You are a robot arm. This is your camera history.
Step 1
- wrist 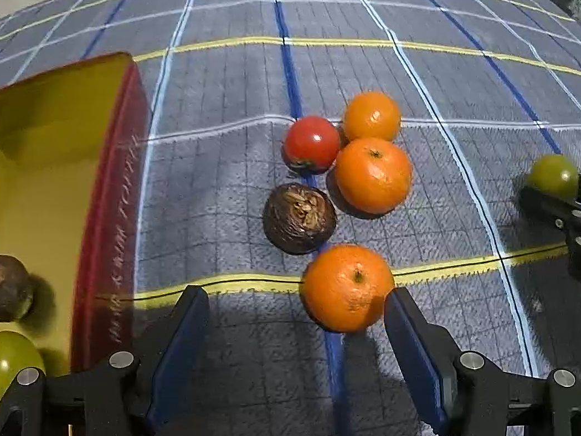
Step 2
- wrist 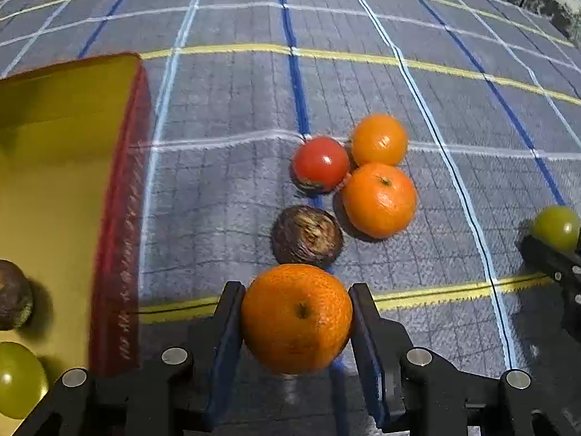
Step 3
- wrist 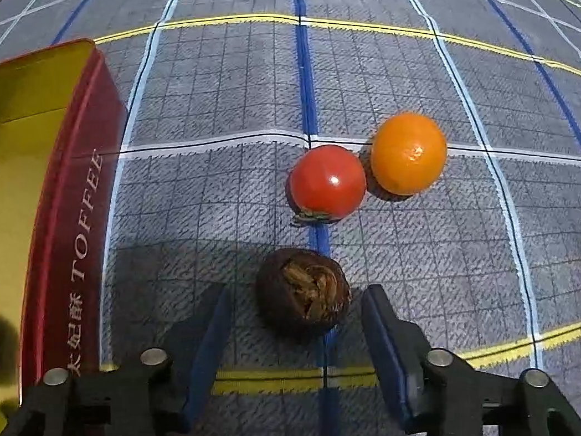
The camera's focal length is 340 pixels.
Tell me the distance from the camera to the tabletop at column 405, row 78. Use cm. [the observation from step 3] 19.4 centimetres
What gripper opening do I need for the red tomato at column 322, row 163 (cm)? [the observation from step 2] 3.3 centimetres
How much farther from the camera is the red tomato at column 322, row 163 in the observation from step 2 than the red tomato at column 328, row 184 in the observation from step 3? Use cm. 5.1 centimetres
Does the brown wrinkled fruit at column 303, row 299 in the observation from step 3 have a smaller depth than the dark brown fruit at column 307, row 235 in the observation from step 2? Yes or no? yes
